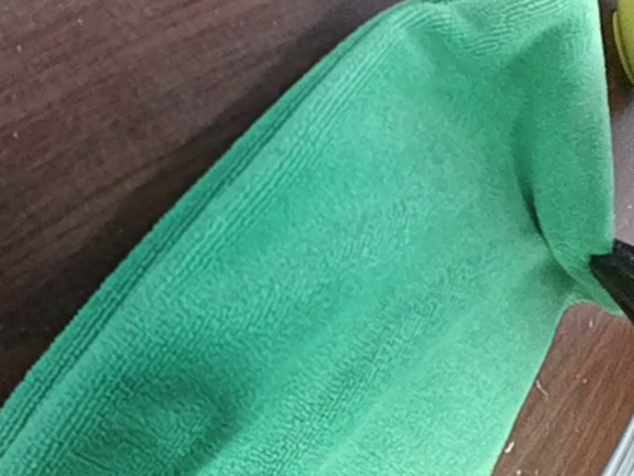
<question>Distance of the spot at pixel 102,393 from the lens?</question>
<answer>In camera coordinates, the spot at pixel 102,393 has a depth of 0.10 m.</answer>
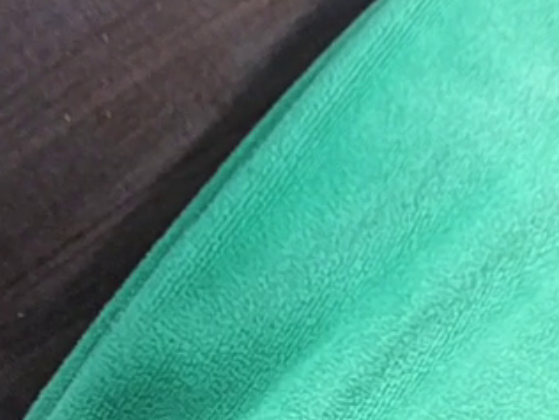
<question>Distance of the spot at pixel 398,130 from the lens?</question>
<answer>In camera coordinates, the spot at pixel 398,130 has a depth of 0.15 m.</answer>
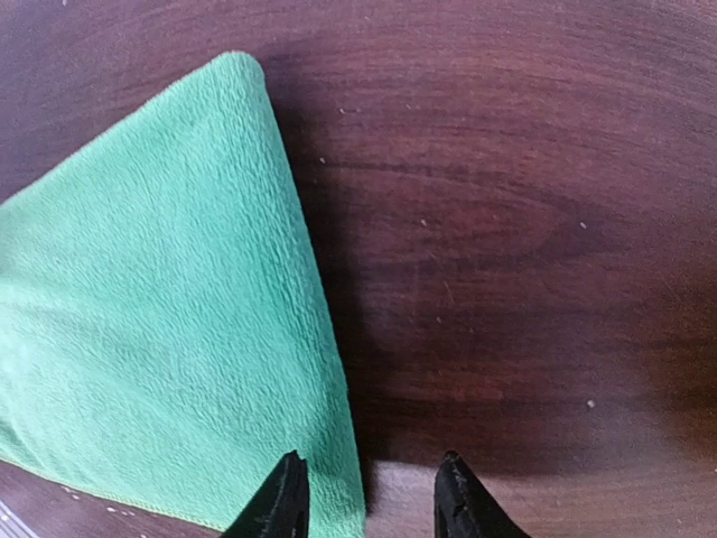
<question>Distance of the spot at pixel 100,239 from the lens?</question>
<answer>In camera coordinates, the spot at pixel 100,239 has a depth of 0.12 m.</answer>
